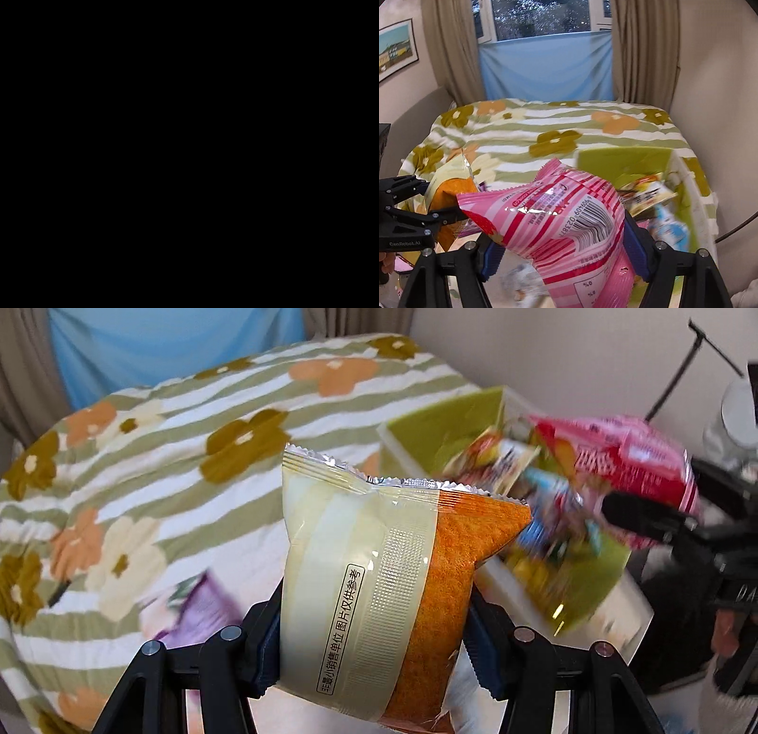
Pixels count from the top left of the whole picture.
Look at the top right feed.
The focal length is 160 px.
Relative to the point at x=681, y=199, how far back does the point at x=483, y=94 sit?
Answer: approx. 111.3 centimetres
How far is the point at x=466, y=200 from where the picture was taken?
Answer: approx. 7.2 centimetres
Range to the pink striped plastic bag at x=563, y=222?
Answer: approx. 7.1 centimetres
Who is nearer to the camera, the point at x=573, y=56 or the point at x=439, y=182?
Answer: the point at x=439, y=182
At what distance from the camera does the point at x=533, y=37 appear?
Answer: approx. 115.9 centimetres
